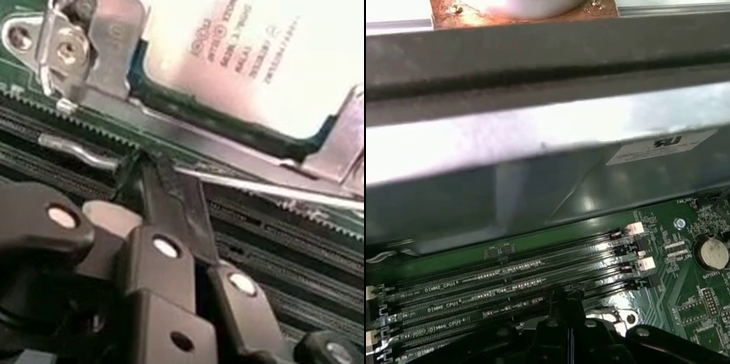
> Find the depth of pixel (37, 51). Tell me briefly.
153 mm.
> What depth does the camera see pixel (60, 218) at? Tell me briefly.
The camera is 118 mm from pixel (60, 218).
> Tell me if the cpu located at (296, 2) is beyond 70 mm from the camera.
yes
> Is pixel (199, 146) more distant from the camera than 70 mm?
yes
